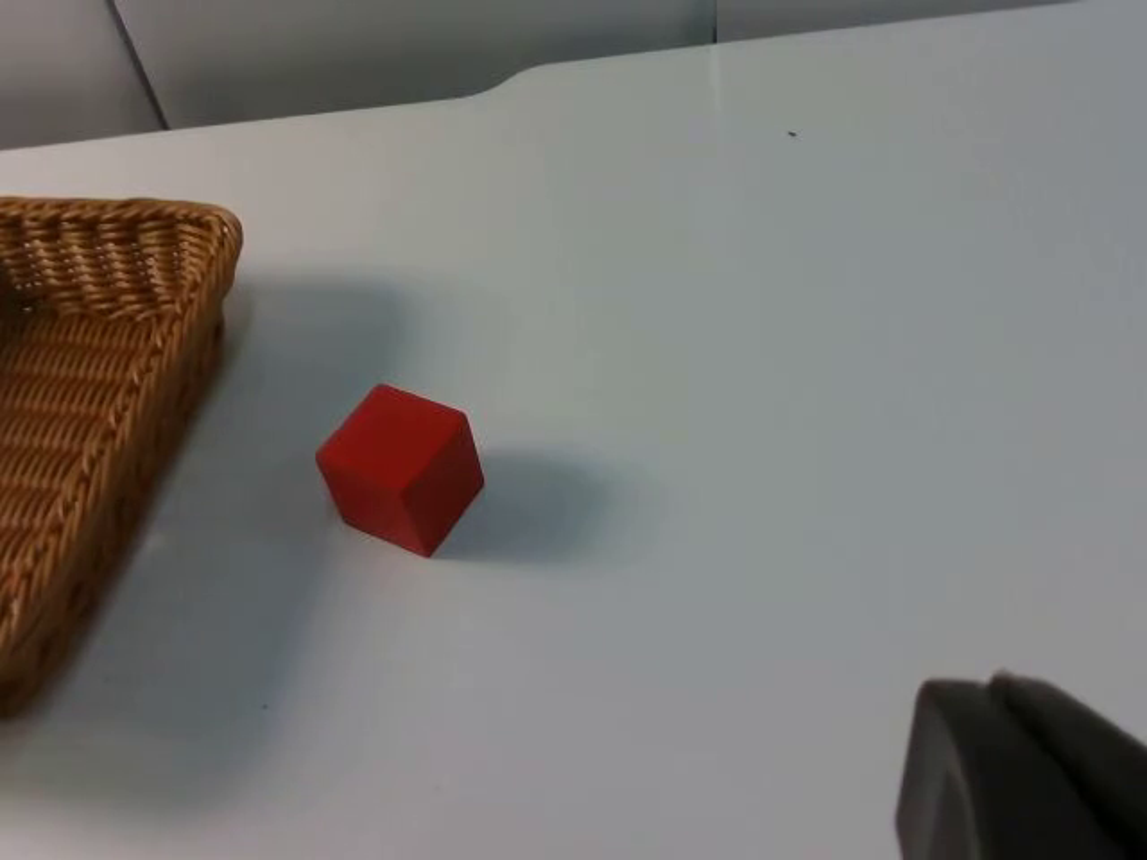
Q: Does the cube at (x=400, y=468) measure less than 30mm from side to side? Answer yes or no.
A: No.
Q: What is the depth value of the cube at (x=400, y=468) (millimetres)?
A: 468
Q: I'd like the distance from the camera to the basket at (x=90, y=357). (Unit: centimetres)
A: 59.3
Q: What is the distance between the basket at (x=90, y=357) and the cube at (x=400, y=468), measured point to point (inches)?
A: 9.1
